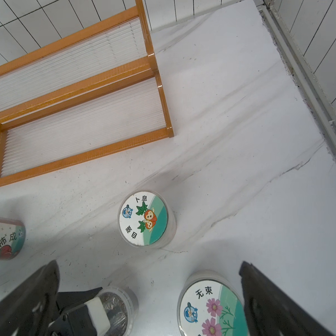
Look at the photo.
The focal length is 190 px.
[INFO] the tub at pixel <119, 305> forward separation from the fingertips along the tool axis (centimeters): 10
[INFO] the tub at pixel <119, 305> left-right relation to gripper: left
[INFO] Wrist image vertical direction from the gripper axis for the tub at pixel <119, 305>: down
